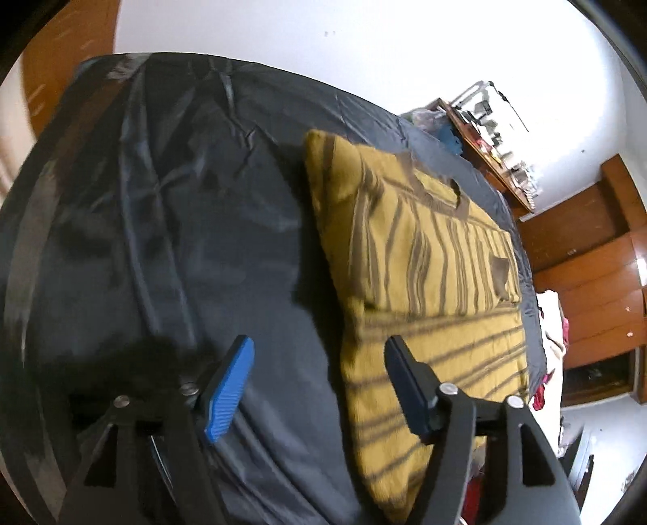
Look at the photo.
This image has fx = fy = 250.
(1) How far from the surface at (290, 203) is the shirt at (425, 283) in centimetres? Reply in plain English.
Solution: The real-world distance between the shirt at (425, 283) and the surface at (290, 203) is approximately 16.4 cm.
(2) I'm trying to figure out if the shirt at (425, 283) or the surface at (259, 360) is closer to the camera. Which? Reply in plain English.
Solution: Of the two, the shirt at (425, 283) and the surface at (259, 360), the one nearest the camera is the surface at (259, 360).
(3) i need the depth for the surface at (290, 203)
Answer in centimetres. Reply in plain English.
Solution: Seen from the camera, the surface at (290, 203) lies at a depth of 22.6 cm.
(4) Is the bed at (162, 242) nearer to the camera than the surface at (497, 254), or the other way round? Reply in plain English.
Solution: The nearer to the camera, of the surface at (497, 254) and the bed at (162, 242), is the bed at (162, 242).
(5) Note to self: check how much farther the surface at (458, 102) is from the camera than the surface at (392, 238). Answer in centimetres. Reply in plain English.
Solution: The surface at (458, 102) sits deeper in the scene than the surface at (392, 238), by 103.8 cm.
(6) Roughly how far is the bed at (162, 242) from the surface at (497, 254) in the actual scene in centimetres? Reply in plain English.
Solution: The actual distance between the bed at (162, 242) and the surface at (497, 254) is close to 54.6 cm.
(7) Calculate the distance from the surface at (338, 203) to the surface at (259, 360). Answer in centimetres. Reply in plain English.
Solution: In the real scene, the surface at (338, 203) and the surface at (259, 360) are separated by 14.5 cm, point to point.
